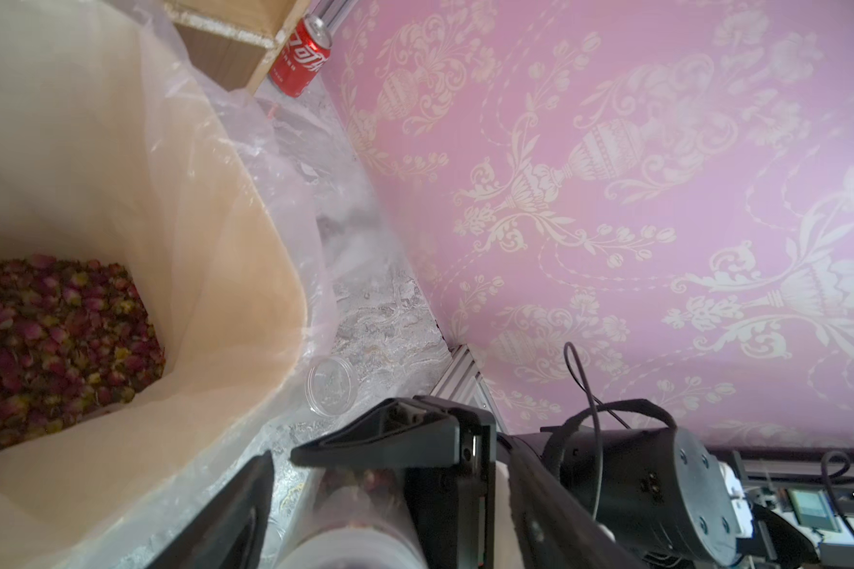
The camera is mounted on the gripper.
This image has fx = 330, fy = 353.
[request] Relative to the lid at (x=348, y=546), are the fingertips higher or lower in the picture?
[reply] higher
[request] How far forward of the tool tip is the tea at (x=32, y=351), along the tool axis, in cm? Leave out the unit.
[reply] 14.8
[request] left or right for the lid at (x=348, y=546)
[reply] left
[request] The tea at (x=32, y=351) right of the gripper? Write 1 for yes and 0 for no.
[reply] 0
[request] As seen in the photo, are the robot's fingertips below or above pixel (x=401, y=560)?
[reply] above
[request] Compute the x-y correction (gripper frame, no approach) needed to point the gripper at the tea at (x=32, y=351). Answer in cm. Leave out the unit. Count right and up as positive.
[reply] -28.9, -7.5
